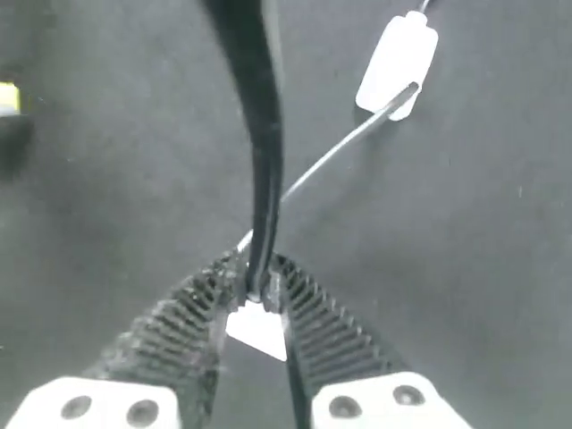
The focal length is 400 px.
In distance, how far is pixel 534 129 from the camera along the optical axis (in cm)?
25.8

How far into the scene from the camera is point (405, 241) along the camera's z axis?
0.849 ft

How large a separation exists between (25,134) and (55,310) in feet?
0.34

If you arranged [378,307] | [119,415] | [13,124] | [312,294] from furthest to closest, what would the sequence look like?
[378,307] > [13,124] > [312,294] > [119,415]

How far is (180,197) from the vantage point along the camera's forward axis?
0.24 metres

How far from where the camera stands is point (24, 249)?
0.24 metres

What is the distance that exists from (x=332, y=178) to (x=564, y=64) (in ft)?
0.54

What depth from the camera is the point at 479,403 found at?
0.911 ft

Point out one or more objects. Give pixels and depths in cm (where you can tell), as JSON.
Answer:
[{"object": "outlet socket", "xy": [397, 67], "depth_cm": 23.7}, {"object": "black cord", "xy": [256, 135]}, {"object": "thin grey strip", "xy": [357, 132], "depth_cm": 24.6}]

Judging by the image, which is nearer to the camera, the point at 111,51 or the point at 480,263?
the point at 111,51

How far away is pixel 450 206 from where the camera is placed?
0.848ft

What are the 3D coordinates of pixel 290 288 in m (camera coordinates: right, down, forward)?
(0.003, 0.022, 0.112)

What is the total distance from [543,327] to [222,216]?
9.01 inches

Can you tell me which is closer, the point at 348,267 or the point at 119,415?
the point at 119,415

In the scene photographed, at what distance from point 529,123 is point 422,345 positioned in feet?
0.52

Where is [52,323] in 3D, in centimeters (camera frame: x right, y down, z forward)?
(-13.5, 6.8, 24.1)

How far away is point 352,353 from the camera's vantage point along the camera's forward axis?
8.8 cm

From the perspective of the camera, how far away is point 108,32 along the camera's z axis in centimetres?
22.8
